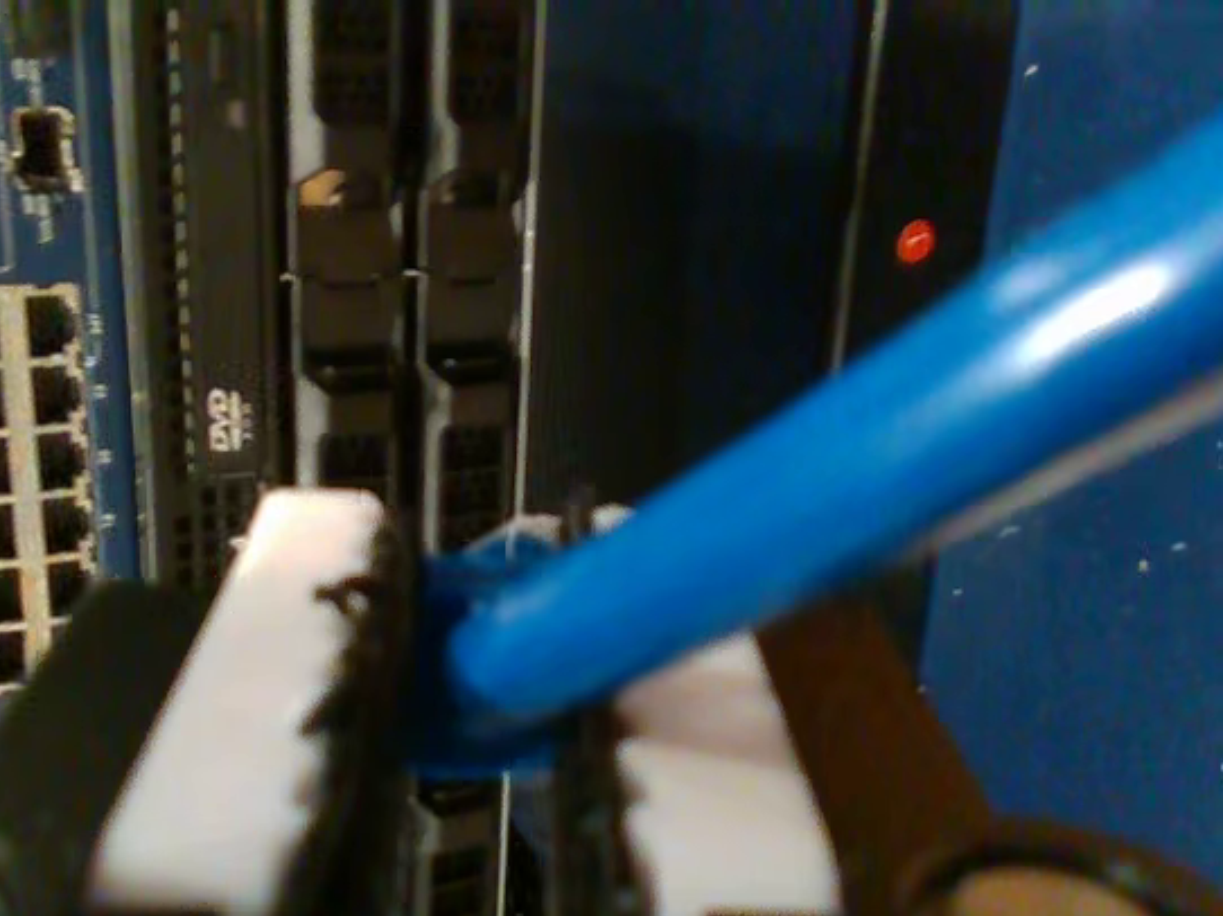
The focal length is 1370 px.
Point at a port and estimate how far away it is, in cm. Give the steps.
Position in the image: (46, 125)
Edge pixels: (47, 107), (47, 192)
Span in the image = 192 - 107 = 85 px
Physical span ≈ 1.6 cm
Distance from the camera = focal length * physical span / span in the image = 1370 * 1.6 / 85 = 25.8 cm
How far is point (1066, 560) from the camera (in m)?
0.366
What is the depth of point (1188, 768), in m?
0.340
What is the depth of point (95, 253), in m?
0.276
